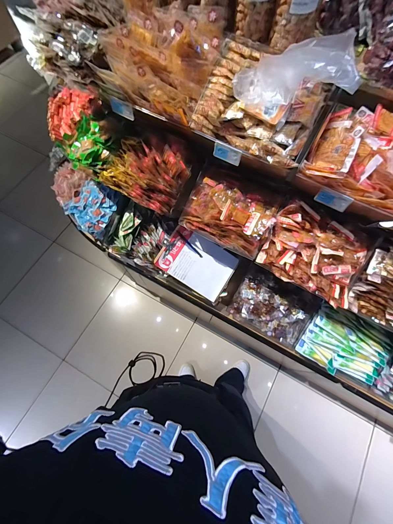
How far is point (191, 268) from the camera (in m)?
0.96
